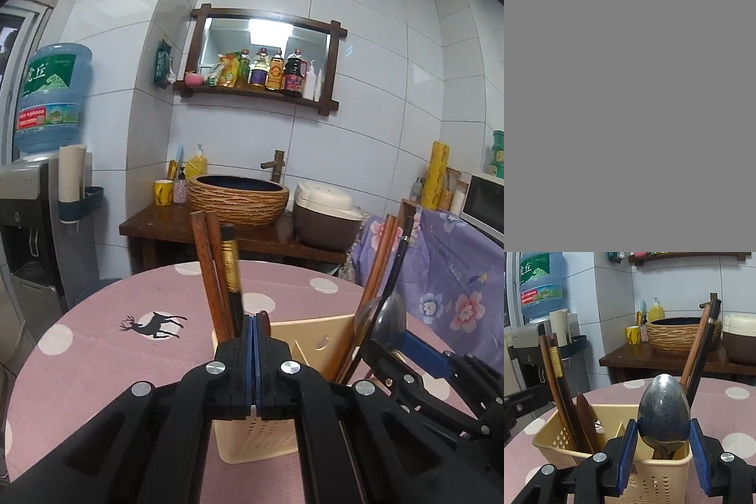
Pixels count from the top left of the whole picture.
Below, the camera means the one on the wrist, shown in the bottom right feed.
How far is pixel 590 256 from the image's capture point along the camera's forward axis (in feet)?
2.483

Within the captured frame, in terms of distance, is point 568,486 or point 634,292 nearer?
point 568,486

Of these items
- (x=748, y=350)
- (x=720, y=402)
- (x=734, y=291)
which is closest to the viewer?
(x=720, y=402)

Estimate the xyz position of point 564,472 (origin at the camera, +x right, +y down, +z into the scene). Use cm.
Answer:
(-3.6, 4.7, 7.8)

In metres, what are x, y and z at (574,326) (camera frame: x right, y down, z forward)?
(-0.323, -0.284, 0.940)

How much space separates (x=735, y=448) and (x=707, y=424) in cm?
8.7

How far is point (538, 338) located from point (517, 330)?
22.9 centimetres

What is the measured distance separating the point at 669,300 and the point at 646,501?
112.3 centimetres

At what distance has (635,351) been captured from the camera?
0.944 m

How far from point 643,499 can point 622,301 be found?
3.545 ft

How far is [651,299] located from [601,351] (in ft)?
1.630

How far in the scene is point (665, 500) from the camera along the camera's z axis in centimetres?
13.8

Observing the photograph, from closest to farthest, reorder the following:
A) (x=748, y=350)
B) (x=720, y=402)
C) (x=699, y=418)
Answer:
(x=699, y=418)
(x=720, y=402)
(x=748, y=350)

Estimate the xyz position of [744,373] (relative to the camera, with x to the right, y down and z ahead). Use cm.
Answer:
(43.8, -1.7, 58.9)

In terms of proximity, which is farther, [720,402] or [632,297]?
[632,297]

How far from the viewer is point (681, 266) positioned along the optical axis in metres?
0.920

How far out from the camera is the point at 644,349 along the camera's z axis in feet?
3.093

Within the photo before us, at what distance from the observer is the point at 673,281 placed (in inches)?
38.85

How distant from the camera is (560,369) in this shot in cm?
18.8

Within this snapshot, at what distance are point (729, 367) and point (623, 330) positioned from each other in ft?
2.267

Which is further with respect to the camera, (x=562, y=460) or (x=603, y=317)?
(x=603, y=317)

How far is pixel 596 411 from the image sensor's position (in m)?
0.189

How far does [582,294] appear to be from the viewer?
34.20 inches
